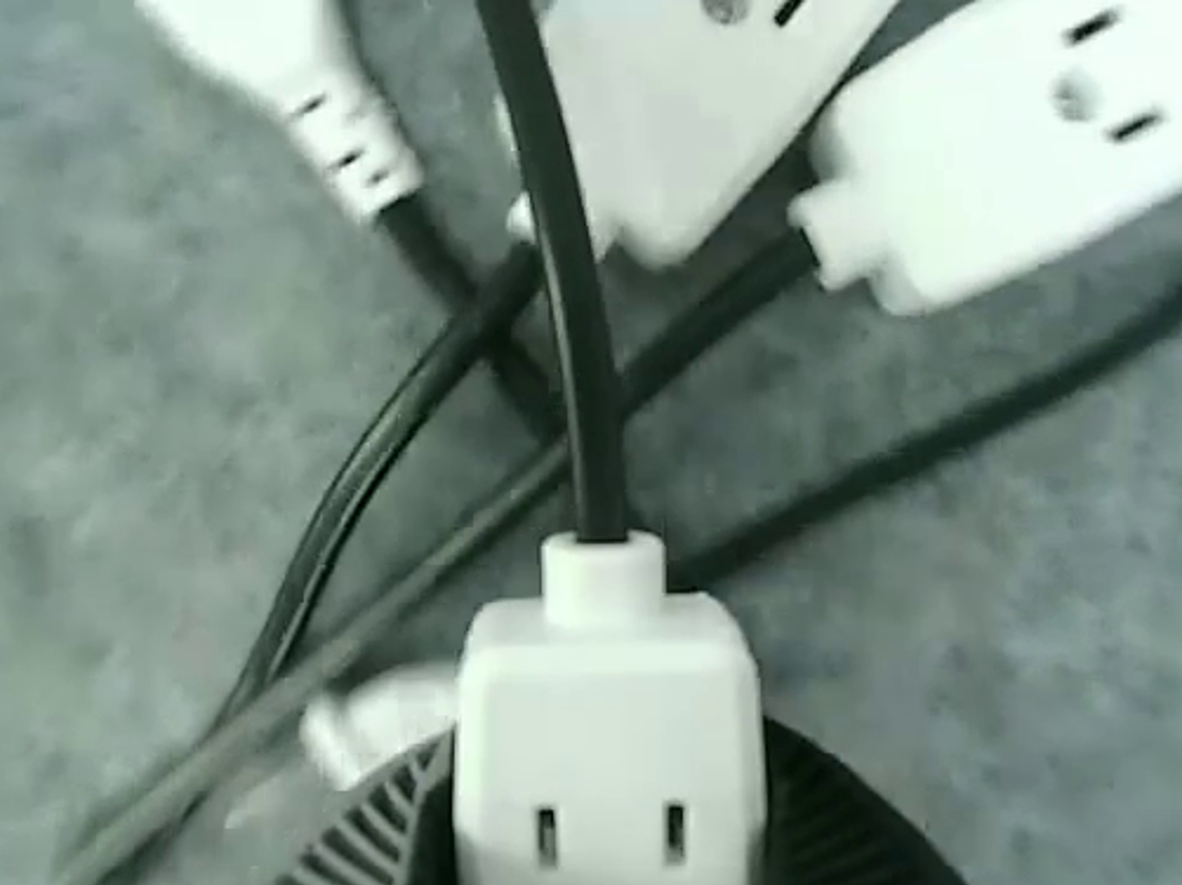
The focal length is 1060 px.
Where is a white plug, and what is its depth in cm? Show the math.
Pixel: (611, 752)
Endpoints: (455, 822), (763, 814)
Size in pixels = sqrt((763 - 455)^2 + (822 - 814)^2) = 308 px
Physical size: about 2.9 cm
Depth = focal length * physical size / size in pixels = 1060 * 2.9 / 308 = 10.0 cm
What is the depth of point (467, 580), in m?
0.14
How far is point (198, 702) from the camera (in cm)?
14.6
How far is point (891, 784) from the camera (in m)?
0.15
